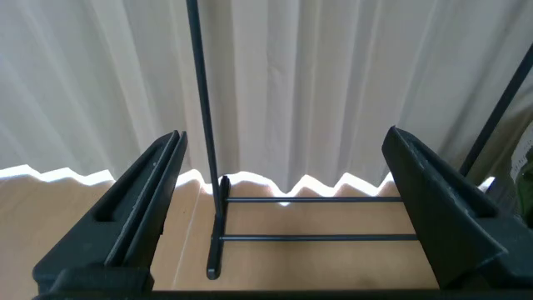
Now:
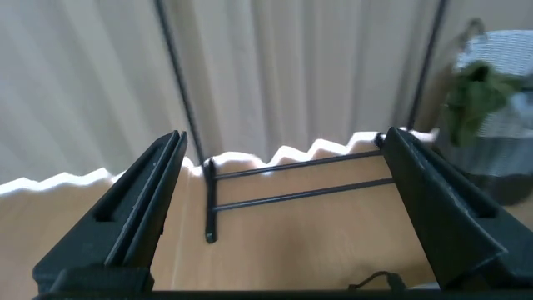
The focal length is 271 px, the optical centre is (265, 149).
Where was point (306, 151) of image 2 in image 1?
[333, 185]
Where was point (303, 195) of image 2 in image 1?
[323, 238]
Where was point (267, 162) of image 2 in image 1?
[287, 191]
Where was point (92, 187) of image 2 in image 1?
[95, 188]
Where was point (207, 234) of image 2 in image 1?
[209, 270]
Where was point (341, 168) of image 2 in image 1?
[369, 212]
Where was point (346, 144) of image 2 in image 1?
[378, 184]
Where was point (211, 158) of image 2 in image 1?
[225, 177]
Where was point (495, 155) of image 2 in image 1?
out of view
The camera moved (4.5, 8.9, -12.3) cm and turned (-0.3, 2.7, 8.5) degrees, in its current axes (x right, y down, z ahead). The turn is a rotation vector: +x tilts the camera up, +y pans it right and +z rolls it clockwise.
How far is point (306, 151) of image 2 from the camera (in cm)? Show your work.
In image 1: (333, 185)
Lens distortion: small
Corrected for the turn = (333, 185) rotated by (0.3, -2.7, -8.5) degrees = (324, 174)
Disparity in y = 174 - 151 = 23 px
Pixels from centre = 174 - 149 = 25 px
Depth = (focal length · move down - pixels from centre · move ahead) / disparity = (271 · 8.9 - 25 · (-12.3)) / 23 = (2411.9 - (-307.5)) / 23 = 2719.4 / 23 = 118.2 cm
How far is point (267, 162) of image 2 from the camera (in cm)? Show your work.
In image 1: (287, 191)
Lens distortion: small
Corrected for the turn = (287, 191) rotated by (0.3, -2.7, -8.5) degrees = (280, 187)
Disparity in y = 187 - 162 = 25 px
Pixels from centre = 187 - 149 = 38 px
Depth = (focal length · move down - pixels from centre · move ahead) / disparity = (271 · 8.9 - 38 · (-12.3)) / 25 = (2411.9 - (-467.4)) / 25 = 2879.3 / 25 = 115.2 cm
